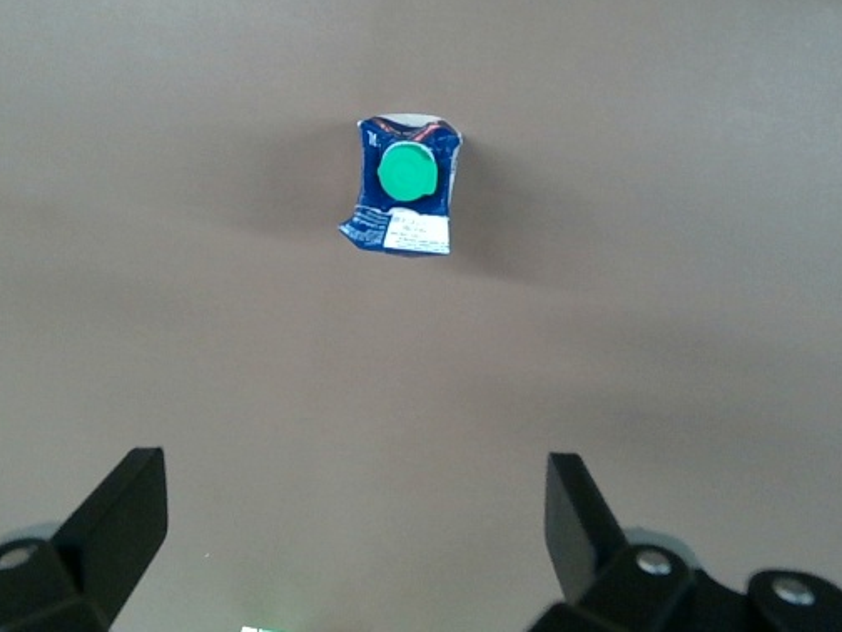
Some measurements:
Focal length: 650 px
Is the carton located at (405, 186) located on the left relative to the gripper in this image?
No
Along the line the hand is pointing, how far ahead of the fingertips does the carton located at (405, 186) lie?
Counting only the direction the gripper points, the carton located at (405, 186) is ahead of the jaw tips by 21.4 centimeters.
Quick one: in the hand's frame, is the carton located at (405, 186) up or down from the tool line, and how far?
In gripper coordinates, the vertical correction needed to align with the carton located at (405, 186) is 6.2 centimeters up.
